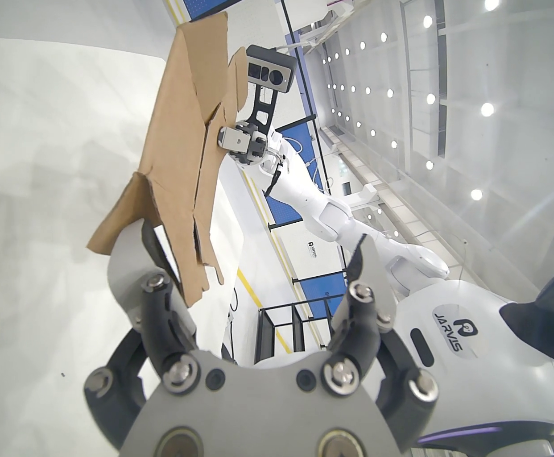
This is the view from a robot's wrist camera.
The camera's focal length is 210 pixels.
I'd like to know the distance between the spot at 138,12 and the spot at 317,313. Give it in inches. I get 174.1 inches.
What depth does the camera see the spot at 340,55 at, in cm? Maybe 559.3 centimetres.
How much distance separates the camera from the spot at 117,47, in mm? I'd say 1163 millimetres.
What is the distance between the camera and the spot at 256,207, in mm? Close to 3400 millimetres.
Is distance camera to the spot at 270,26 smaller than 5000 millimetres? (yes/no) yes
